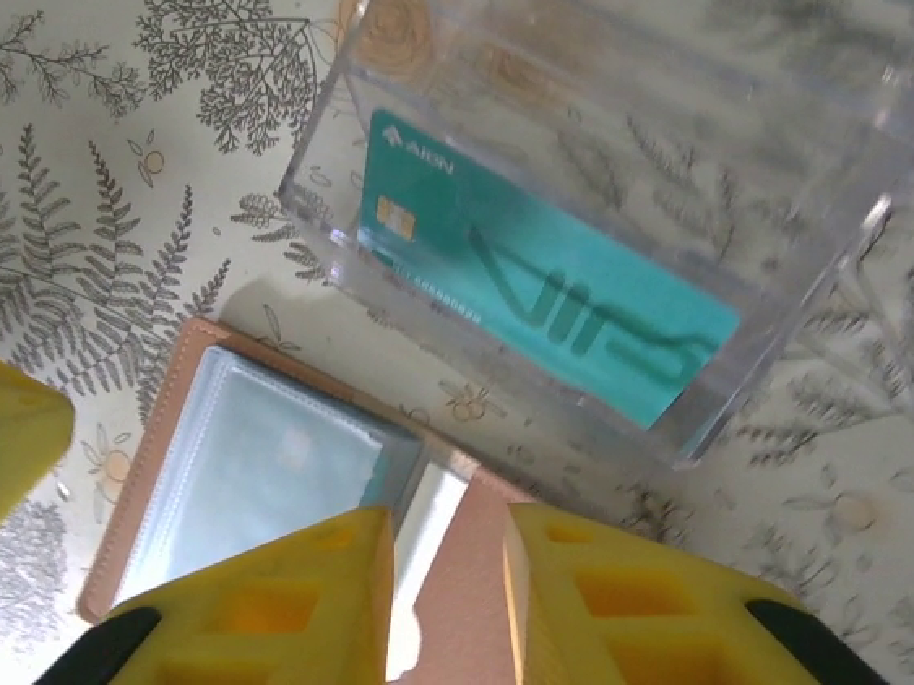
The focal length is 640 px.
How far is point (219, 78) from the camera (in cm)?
20.0
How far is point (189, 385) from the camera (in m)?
0.191
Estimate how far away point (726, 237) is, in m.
0.157
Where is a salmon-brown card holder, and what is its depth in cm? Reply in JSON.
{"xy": [460, 599], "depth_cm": 15.8}
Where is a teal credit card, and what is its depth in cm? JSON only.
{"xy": [607, 320], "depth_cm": 13.2}
